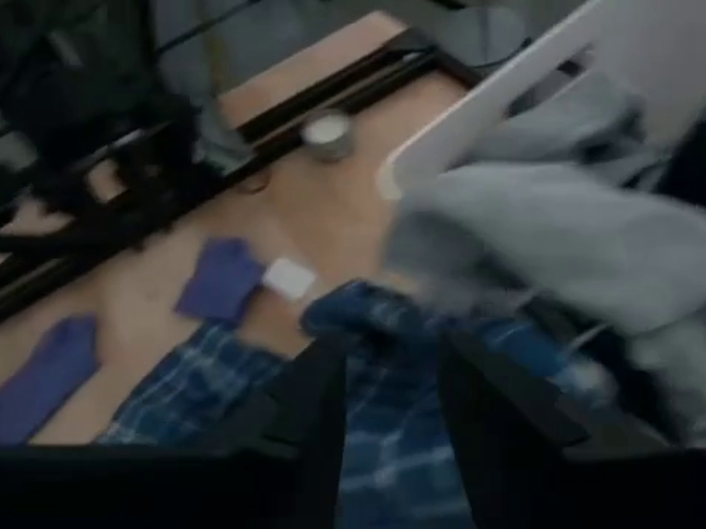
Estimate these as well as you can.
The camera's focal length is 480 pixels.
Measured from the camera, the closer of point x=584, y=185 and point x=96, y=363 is point x=584, y=185.
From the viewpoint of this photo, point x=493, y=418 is 7.5 centimetres away.
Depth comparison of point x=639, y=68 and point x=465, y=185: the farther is point x=639, y=68.
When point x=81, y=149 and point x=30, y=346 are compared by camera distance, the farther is point x=30, y=346.
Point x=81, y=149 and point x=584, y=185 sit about 33.5 centimetres from each other.
